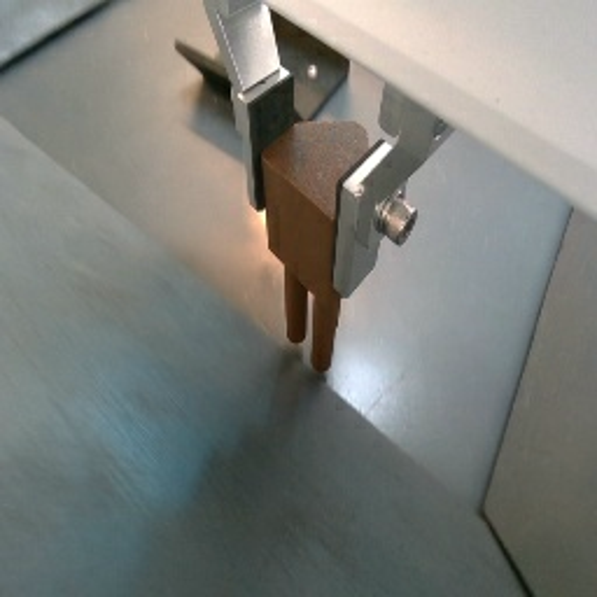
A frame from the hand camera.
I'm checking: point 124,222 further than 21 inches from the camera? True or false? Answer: False.
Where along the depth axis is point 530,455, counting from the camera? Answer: The z-distance from the camera to point 530,455 is 6.9 inches.
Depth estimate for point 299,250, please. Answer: The range from the camera to point 299,250 is 5.5 inches.
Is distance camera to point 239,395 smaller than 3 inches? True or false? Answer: False.
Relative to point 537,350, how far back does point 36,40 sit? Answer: Relative to the camera, point 36,40 is deeper than point 537,350 by 6.7 inches.
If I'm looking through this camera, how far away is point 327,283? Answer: In camera coordinates, point 327,283 has a depth of 5.4 inches.
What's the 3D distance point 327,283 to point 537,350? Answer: In the real scene, point 327,283 and point 537,350 are separated by 5.9 inches, point to point.
